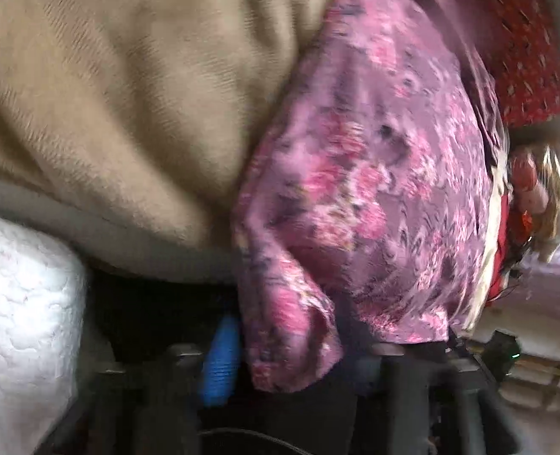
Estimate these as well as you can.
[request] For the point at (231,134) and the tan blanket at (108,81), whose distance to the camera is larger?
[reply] point at (231,134)
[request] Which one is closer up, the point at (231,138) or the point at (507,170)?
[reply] point at (231,138)
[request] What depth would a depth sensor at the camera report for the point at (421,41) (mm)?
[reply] 158
